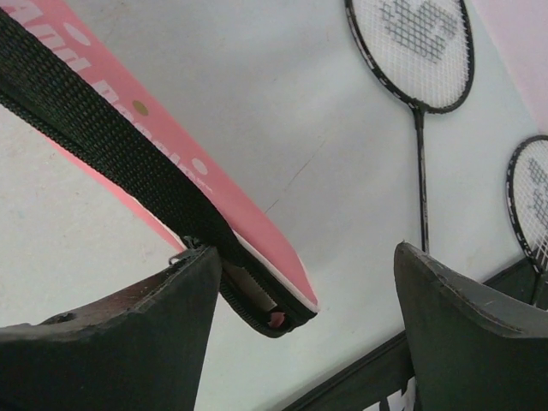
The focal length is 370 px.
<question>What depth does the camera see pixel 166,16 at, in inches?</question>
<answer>10.5</answer>
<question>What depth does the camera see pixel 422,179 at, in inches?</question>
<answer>14.0</answer>
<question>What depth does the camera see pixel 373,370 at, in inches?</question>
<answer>11.2</answer>
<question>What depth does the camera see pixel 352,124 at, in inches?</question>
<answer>13.0</answer>
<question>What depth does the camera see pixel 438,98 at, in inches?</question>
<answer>15.4</answer>
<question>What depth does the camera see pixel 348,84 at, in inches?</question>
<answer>13.2</answer>
